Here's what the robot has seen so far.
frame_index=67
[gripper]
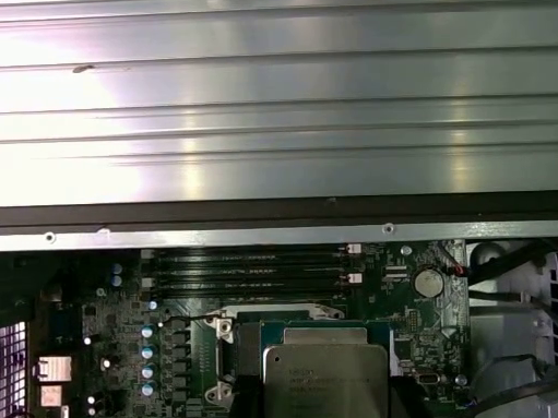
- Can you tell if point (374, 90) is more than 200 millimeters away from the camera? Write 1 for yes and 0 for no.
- 1
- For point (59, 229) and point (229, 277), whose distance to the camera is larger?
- point (229, 277)
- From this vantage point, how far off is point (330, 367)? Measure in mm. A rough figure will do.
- 138 millimeters
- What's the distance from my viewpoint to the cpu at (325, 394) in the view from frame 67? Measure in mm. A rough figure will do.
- 138 millimeters
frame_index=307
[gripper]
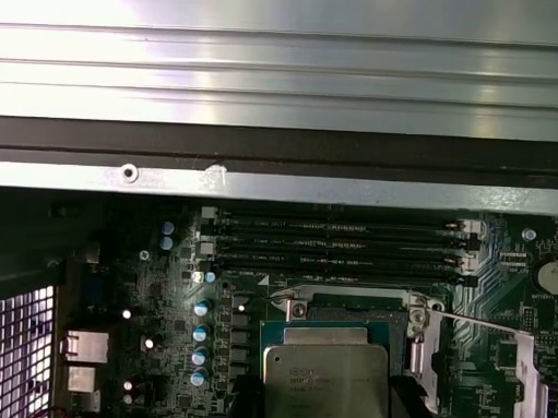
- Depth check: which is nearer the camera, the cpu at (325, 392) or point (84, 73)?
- the cpu at (325, 392)
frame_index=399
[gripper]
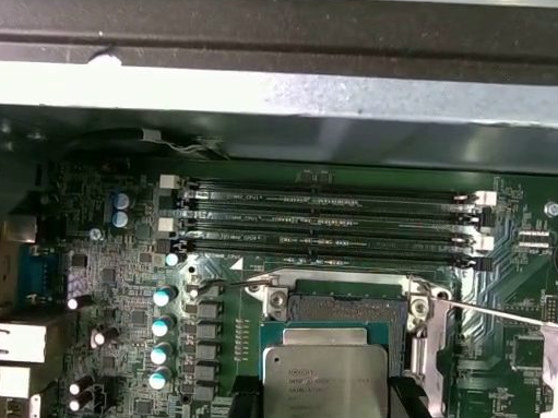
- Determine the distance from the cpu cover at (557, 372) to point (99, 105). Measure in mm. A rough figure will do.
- 179 millimeters
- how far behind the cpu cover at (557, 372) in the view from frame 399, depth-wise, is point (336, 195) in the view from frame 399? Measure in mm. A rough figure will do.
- 56 millimeters
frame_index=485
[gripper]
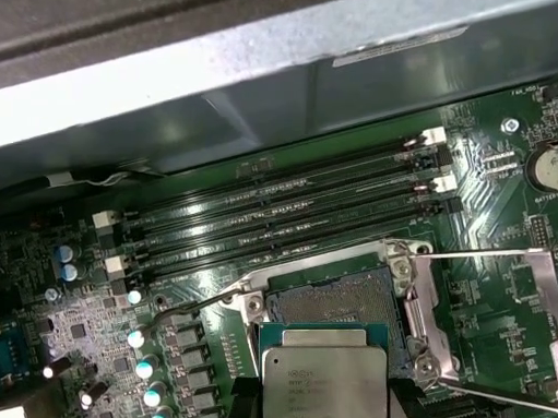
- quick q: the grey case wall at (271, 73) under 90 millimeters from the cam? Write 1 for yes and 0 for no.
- 1
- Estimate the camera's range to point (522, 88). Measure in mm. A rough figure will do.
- 195 millimeters
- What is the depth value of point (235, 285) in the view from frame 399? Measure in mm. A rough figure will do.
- 219 millimeters
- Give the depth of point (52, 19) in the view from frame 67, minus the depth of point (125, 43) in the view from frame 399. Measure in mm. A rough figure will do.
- 302 millimeters
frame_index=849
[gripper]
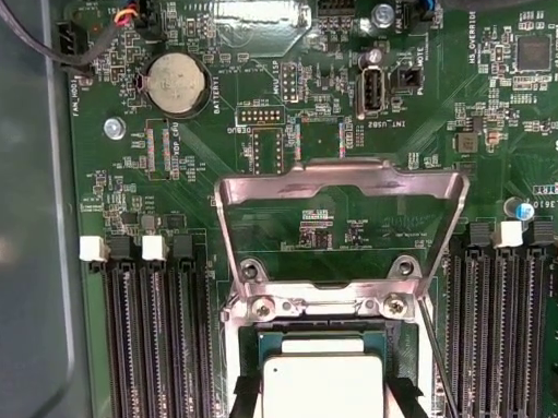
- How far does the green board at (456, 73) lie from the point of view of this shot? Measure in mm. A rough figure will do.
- 148 millimeters
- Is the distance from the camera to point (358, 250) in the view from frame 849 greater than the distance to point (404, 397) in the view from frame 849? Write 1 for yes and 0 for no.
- 1
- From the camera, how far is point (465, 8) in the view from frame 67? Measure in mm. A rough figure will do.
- 350 millimeters
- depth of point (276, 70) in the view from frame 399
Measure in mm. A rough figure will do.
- 69 millimeters
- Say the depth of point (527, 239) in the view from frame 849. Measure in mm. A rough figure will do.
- 137 millimeters
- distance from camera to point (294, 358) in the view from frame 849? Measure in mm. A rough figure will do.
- 147 millimeters
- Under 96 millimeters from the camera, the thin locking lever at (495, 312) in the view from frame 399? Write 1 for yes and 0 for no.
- 0
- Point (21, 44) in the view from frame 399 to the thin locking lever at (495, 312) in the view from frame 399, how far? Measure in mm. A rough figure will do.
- 220 millimeters
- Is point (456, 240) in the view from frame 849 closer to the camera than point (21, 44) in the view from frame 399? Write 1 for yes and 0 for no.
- 0
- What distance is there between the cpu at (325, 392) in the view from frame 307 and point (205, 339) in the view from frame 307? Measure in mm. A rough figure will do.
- 130 millimeters
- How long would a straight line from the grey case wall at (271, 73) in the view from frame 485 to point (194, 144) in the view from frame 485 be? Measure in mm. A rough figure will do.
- 121 millimeters
